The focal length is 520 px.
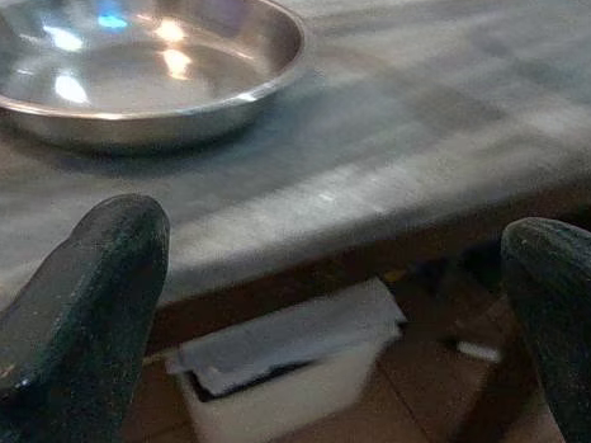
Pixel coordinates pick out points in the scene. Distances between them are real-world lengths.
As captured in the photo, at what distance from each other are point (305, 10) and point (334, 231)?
0.23 m

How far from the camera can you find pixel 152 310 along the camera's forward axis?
0.09 m

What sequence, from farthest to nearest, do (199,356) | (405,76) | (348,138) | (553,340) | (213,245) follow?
(199,356) → (405,76) → (348,138) → (213,245) → (553,340)

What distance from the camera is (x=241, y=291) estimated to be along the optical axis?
187 millimetres

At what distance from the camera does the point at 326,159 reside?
22.2 centimetres

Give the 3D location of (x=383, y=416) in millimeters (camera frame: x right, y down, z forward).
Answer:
(152, 339, 905)

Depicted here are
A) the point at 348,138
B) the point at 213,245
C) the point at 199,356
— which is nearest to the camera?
the point at 213,245

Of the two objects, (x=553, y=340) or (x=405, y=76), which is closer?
(x=553, y=340)

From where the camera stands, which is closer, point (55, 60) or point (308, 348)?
point (55, 60)

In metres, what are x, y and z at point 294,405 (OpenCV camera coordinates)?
(-0.002, 0.288, 0.818)

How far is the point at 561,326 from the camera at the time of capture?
0.08 meters

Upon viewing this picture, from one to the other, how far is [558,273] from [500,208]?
0.16 m

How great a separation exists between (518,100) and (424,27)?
0.11 metres

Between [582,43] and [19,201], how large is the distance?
361 mm

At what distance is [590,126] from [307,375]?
1.913 feet

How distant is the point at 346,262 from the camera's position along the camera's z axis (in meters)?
0.21

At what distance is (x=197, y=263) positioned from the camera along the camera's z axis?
0.567 feet

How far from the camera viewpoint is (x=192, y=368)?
674 millimetres

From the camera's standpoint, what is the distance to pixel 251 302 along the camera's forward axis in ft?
0.64

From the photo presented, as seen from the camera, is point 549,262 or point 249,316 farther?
point 249,316

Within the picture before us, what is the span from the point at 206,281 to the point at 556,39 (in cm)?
31.4

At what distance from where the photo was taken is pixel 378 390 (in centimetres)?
93.9

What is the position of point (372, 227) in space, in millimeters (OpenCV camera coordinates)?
(29, 2, 199)
